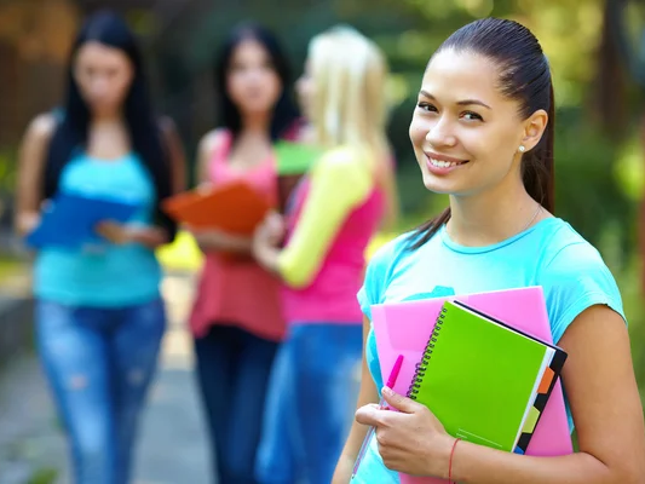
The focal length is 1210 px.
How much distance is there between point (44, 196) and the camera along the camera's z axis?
4418 millimetres

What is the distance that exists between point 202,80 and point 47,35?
4.39 m

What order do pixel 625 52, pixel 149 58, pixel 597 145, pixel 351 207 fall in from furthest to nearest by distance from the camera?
pixel 149 58 → pixel 597 145 → pixel 625 52 → pixel 351 207

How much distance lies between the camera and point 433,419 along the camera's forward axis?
2.00m

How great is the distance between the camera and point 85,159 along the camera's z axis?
173 inches

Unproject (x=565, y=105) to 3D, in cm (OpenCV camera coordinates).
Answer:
(512, -286, 2558)

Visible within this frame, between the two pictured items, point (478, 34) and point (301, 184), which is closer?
point (478, 34)

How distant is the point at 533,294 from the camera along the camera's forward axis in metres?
1.94

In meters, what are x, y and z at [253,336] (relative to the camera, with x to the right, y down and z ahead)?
(-0.25, 0.35, 4.45)

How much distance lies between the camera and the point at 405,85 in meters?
20.7

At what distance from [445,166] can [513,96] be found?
16 cm

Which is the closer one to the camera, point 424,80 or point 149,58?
point 424,80

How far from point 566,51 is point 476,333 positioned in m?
26.0

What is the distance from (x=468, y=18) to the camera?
2500 centimetres

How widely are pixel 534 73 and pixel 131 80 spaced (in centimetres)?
270

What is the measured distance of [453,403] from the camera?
2.00m

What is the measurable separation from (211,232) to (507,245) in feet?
7.76

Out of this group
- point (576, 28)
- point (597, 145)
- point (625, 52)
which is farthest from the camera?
point (576, 28)

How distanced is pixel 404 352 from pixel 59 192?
2471 mm

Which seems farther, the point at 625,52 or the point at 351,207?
the point at 625,52

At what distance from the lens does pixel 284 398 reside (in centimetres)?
407

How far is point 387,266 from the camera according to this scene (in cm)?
231

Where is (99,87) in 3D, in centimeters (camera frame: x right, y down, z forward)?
(-81, -56, 439)
